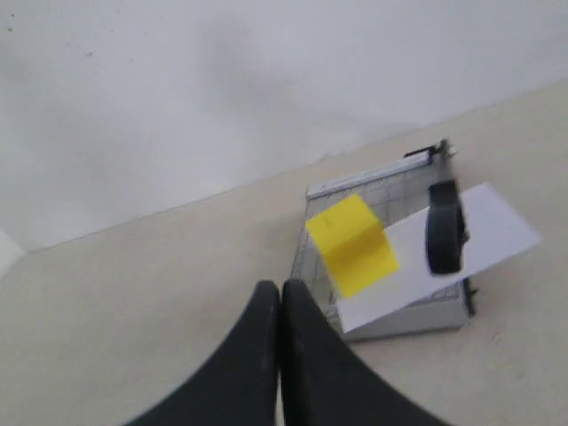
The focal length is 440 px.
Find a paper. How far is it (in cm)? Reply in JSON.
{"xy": [348, 235], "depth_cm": 40.3}
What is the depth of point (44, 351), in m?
0.69
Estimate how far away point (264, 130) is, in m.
0.73
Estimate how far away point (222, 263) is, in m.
0.65
